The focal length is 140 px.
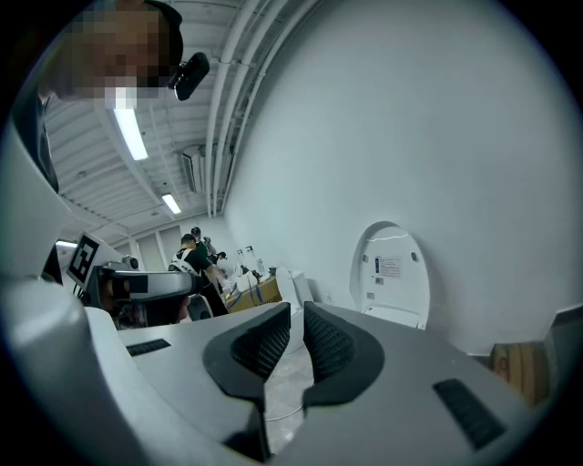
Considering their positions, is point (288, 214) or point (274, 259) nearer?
point (288, 214)

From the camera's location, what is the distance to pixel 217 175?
2299mm

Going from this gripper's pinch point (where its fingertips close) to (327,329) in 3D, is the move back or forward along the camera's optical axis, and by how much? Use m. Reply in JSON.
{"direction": "back", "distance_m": 0.030}

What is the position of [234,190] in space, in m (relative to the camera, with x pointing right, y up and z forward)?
(-1.276, 0.896, 2.714)

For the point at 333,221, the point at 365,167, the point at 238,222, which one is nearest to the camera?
the point at 365,167

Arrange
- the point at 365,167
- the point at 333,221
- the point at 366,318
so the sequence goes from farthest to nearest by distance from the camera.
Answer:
1. the point at 333,221
2. the point at 365,167
3. the point at 366,318

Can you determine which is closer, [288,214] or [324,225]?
[324,225]

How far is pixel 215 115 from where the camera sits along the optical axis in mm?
1101

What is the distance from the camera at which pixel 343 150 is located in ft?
2.300

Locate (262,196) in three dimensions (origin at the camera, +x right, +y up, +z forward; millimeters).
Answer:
(-415, 478, 1729)

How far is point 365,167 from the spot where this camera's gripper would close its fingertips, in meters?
0.762

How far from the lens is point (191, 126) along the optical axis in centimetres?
132.8

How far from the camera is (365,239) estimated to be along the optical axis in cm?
71.4

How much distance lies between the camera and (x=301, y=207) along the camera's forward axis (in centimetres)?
117.0

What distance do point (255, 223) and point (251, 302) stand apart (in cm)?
126.6

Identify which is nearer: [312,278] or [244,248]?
[312,278]

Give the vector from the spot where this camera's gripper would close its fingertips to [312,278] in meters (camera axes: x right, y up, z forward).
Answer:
(0.191, -0.408, 1.251)

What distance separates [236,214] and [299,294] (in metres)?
2.575

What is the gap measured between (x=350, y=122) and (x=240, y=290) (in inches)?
70.68

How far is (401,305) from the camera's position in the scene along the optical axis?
543mm

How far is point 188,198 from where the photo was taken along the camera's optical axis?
10.812ft

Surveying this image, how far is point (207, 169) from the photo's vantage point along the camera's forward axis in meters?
2.014

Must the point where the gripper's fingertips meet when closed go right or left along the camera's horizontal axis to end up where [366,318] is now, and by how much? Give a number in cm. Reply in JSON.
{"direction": "right", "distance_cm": 5.4}

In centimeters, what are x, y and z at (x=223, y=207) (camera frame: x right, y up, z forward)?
(-234.7, 85.4, 421.0)

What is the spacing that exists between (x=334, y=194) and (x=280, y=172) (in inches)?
26.56

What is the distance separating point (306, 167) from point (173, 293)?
106.2 cm

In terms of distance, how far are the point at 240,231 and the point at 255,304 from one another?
229.0 centimetres
